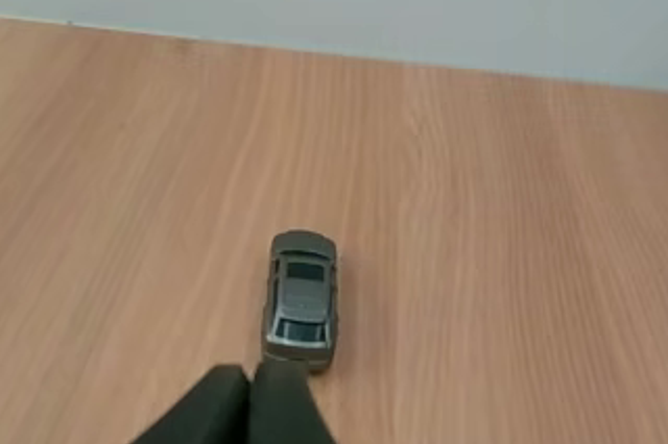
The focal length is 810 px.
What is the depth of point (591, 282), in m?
0.34
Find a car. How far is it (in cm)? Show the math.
Position in the image: (303, 257)
Endpoints: (267, 296), (335, 302)
Size in pixels = sqrt((335 - 267)^2 + (302 - 296)^2) = 68 px
Real size: about 2.4 cm
Depth = focal length * real size / size in pixels = 810 * 2.4 / 68 = 28.6 cm
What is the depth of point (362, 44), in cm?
48.1
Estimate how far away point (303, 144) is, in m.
0.40
